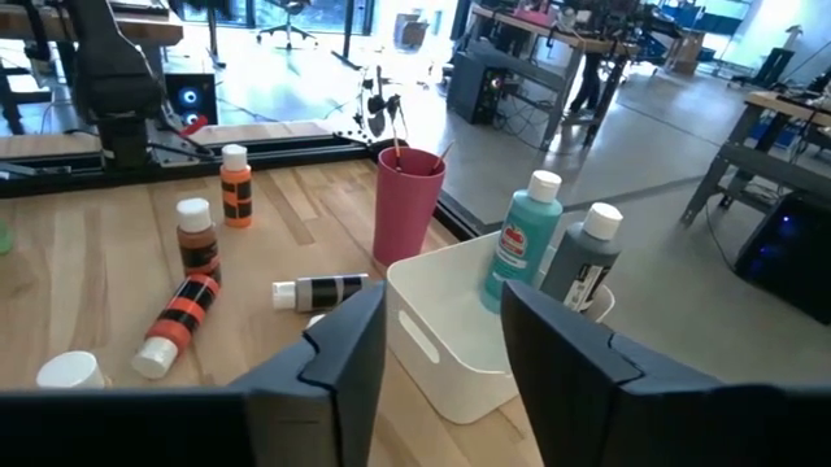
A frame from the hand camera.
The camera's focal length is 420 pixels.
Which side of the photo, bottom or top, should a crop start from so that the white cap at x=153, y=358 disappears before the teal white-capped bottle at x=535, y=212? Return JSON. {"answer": "bottom"}
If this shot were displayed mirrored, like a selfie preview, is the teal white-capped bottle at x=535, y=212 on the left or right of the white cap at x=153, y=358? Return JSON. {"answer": "left"}
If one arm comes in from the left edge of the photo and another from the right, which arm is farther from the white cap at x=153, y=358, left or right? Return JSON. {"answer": "right"}
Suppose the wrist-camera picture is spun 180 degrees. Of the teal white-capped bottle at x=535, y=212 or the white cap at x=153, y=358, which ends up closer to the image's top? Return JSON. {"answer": "the white cap"}
